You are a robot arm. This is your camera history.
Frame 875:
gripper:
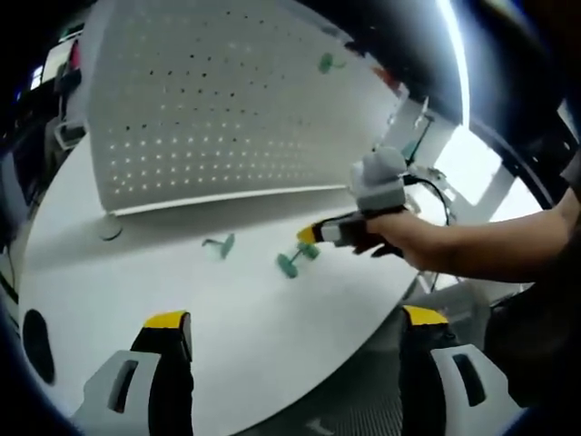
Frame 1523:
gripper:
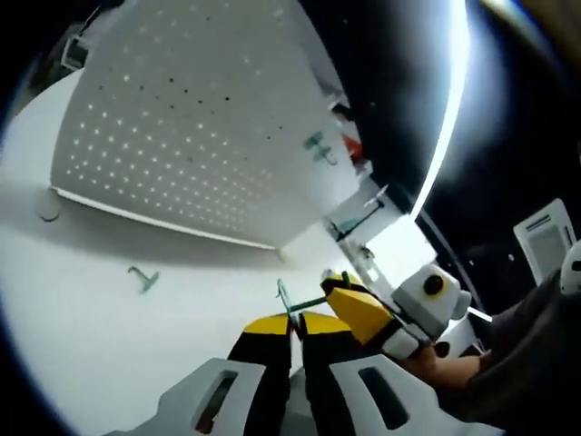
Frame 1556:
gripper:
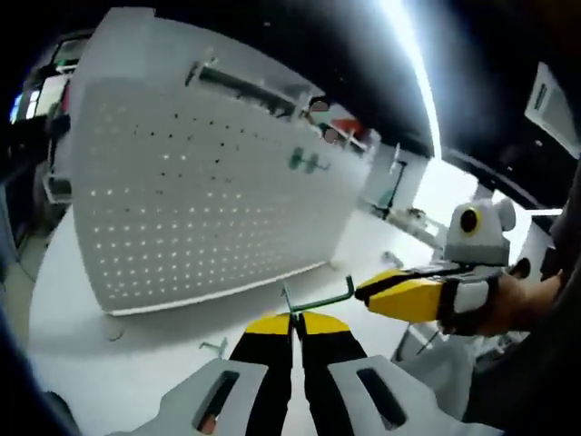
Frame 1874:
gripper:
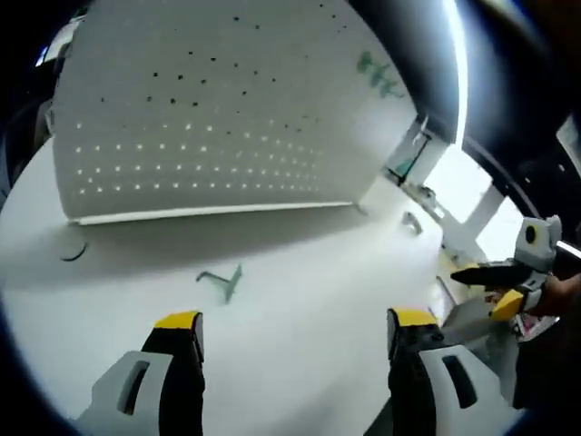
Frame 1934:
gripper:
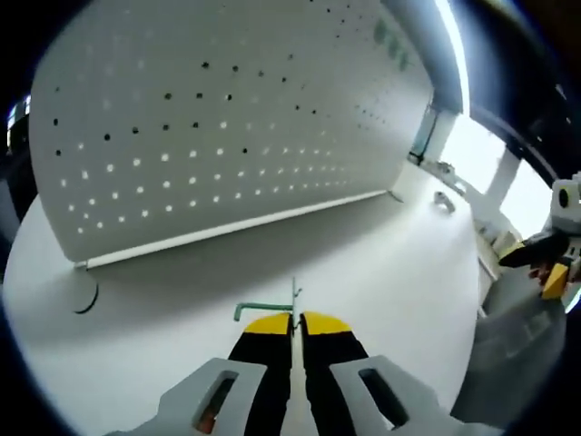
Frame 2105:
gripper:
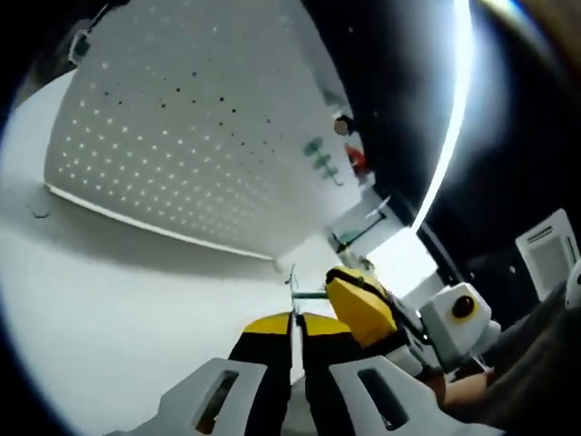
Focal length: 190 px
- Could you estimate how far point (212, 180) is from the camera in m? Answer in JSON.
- {"answer_m": 0.289}
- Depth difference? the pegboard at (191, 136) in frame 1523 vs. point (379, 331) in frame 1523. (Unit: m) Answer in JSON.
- {"answer_m": 0.118}
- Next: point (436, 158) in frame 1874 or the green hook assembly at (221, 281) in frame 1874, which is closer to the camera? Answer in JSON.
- {"answer": "green hook assembly at (221, 281) in frame 1874"}
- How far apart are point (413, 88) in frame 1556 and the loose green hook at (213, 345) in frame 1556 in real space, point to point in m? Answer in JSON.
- {"answer_m": 3.819}
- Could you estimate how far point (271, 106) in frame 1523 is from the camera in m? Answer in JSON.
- {"answer_m": 0.245}
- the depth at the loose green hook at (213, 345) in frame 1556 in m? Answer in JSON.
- {"answer_m": 0.265}
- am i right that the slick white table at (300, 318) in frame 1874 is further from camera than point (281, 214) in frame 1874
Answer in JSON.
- {"answer": false}
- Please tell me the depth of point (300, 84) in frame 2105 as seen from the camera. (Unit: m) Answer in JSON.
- {"answer_m": 0.220}
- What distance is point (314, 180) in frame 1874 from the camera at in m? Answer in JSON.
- {"answer_m": 0.380}
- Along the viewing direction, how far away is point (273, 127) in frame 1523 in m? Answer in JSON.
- {"answer_m": 0.280}
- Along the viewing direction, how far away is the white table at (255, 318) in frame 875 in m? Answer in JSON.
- {"answer_m": 0.223}
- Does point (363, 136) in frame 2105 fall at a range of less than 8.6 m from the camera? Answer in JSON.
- {"answer": true}
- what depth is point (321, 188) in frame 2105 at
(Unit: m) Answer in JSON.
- {"answer_m": 0.458}
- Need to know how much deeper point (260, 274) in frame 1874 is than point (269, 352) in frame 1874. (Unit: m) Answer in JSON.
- {"answer_m": 0.075}
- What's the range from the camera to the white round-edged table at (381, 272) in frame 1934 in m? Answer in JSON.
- {"answer_m": 0.241}
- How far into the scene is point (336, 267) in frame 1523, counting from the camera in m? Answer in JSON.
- {"answer_m": 1.317}
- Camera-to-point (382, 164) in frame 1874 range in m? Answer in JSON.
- {"answer_m": 0.533}
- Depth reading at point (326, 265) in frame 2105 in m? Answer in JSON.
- {"answer_m": 1.310}
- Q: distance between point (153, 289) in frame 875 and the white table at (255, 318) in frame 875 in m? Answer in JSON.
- {"answer_m": 0.140}
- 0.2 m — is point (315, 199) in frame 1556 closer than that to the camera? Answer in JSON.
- {"answer": false}
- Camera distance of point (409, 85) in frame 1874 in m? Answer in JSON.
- {"answer_m": 2.819}
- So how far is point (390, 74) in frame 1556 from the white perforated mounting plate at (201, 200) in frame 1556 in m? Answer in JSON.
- {"answer_m": 3.430}
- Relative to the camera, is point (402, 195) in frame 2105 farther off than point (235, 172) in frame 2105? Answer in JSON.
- {"answer": true}
